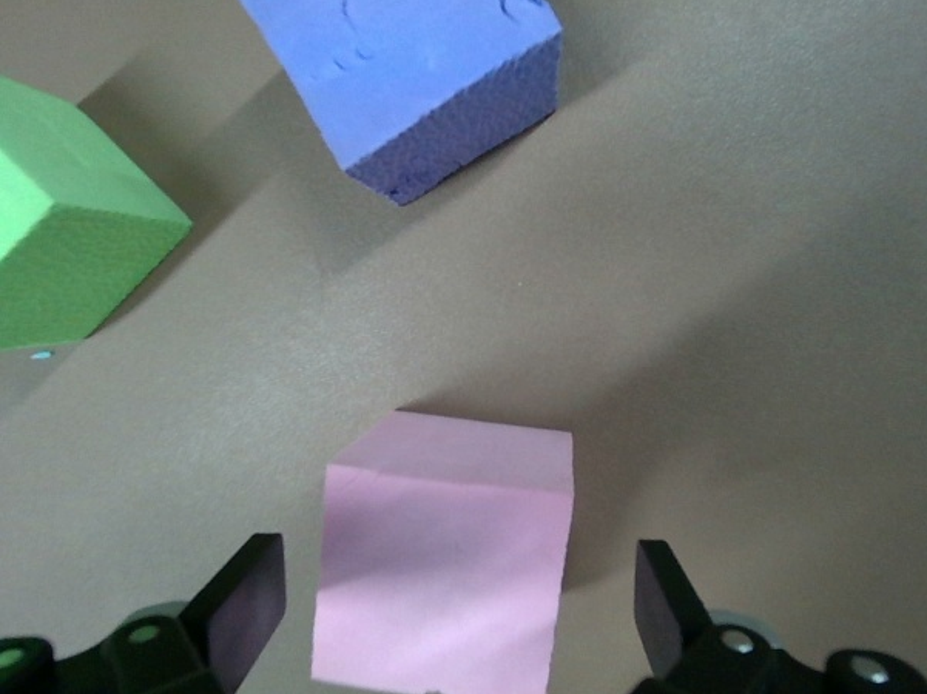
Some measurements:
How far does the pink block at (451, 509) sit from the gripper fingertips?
28 mm

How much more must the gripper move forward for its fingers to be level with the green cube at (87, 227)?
6 mm

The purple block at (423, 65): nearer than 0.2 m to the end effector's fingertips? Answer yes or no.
yes

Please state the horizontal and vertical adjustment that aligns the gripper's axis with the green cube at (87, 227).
102 mm left and 94 mm up

